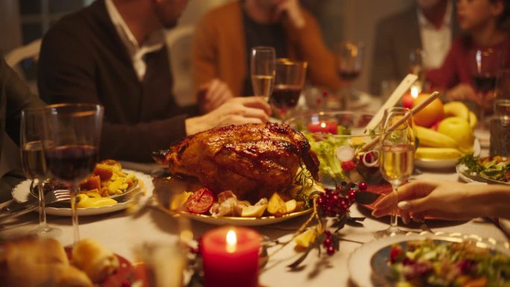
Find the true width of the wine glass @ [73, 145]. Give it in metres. 0.09m
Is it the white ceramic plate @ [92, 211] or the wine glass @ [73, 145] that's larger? the white ceramic plate
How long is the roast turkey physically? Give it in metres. 0.29m
